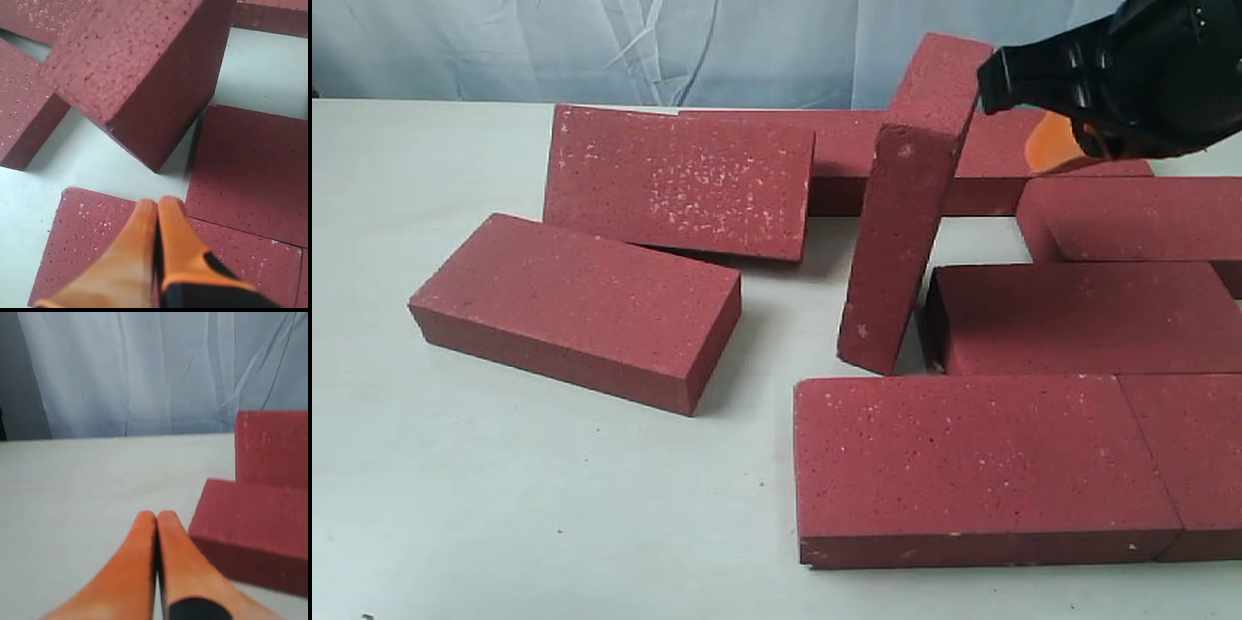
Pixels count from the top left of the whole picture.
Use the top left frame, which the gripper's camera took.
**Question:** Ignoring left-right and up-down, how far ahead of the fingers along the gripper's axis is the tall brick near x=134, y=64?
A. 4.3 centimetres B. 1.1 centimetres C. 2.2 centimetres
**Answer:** A

